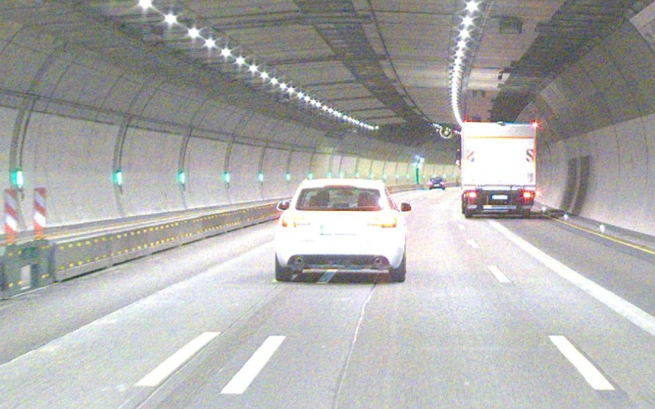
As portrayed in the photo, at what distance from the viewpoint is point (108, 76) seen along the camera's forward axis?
69368mm

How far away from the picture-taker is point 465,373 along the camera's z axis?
62.8ft

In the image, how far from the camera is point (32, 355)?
2092 cm

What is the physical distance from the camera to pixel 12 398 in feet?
56.6

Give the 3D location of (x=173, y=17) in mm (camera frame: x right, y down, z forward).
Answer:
(-3522, -4240, 57890)

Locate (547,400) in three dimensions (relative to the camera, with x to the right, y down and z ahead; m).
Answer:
(1.49, 1.32, 17.00)

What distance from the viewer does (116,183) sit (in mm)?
76455

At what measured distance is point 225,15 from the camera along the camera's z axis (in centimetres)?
5709

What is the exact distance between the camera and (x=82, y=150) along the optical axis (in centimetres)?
6975

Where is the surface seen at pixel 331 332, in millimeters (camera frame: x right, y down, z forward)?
(41, 1223, 24209)

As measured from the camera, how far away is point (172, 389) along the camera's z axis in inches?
707

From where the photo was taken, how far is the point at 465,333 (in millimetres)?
24110
